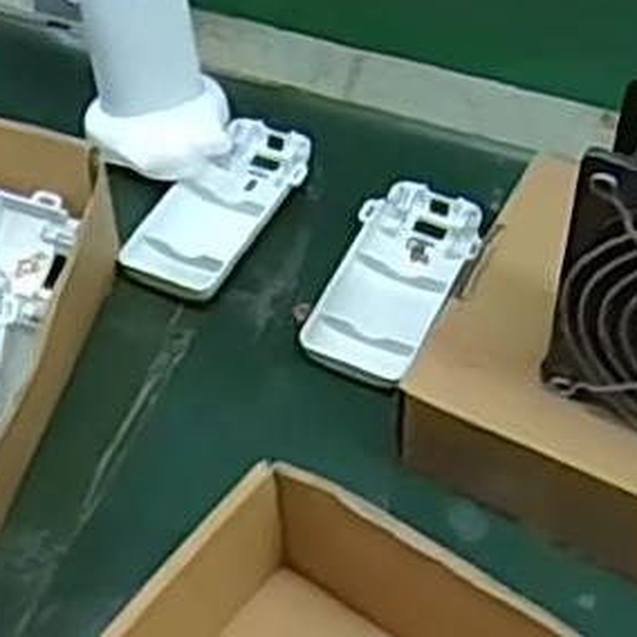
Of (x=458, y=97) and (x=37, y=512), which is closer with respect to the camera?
(x=37, y=512)

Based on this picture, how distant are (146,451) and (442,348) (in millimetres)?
121

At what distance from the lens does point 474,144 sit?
572 millimetres

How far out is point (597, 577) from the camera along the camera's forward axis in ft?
1.51

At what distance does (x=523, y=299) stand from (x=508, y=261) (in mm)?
17

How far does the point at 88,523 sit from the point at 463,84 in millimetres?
268

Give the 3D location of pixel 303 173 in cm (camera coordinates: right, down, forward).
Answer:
(-0.6, -6.2, 54.6)

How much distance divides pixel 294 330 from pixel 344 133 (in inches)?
4.64

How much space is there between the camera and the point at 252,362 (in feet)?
1.66

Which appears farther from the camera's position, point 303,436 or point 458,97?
point 458,97

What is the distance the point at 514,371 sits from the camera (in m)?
0.45

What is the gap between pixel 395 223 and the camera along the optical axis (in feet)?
1.78

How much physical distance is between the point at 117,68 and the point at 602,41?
0.42m

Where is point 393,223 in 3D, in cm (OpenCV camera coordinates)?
(3.2, -4.1, 54.2)

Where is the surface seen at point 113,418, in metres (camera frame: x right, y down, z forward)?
(-0.079, 0.038, 0.495)

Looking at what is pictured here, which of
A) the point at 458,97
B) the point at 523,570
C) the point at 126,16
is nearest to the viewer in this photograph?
the point at 523,570

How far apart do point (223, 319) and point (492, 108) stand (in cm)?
16.4

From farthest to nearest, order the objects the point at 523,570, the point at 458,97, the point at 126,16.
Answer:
the point at 458,97 > the point at 126,16 > the point at 523,570

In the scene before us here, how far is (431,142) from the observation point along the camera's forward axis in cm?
57.4

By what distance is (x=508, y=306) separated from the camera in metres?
0.46

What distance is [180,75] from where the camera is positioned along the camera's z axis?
553 mm

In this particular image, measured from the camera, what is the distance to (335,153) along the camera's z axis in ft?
1.88

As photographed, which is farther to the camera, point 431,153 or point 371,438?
point 431,153
